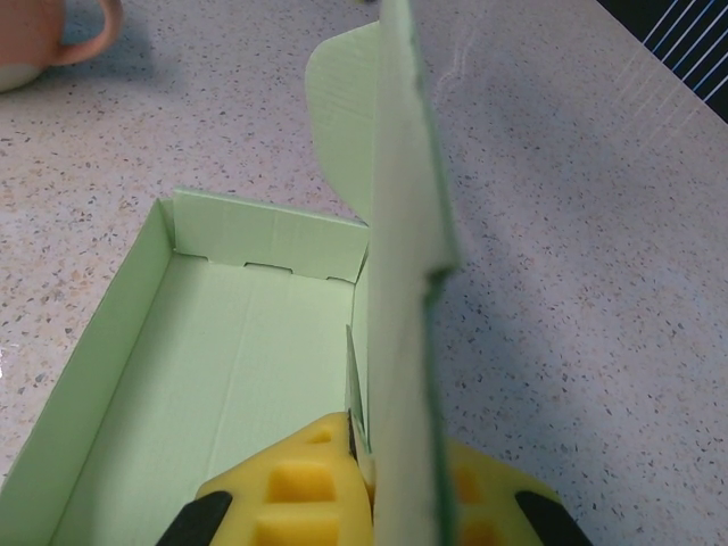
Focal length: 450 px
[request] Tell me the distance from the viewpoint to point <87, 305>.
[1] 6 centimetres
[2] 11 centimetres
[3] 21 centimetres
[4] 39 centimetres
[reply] [3] 21 centimetres
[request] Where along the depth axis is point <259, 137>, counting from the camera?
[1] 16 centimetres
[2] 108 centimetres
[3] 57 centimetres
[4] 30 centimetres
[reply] [4] 30 centimetres
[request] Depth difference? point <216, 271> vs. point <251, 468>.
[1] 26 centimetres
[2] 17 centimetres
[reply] [2] 17 centimetres
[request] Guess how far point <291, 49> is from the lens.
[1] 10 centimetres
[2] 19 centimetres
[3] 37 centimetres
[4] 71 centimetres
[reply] [3] 37 centimetres
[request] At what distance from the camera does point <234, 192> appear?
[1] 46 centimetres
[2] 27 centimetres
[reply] [2] 27 centimetres
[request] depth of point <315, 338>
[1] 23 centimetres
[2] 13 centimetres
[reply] [1] 23 centimetres
